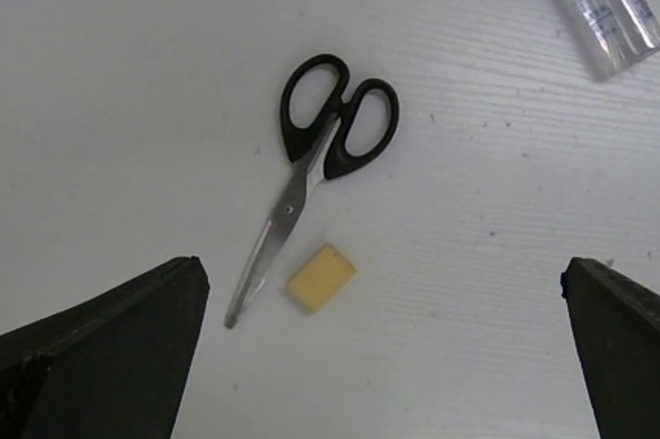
(1) the tiny yellow eraser block how wide
Solution: 2.2 centimeters.
(2) Quick one: depth of the black-handled scissors?
Solution: 32.9 centimeters.
(3) Depth to the tiny yellow eraser block, please.
Solution: 32.1 centimeters.
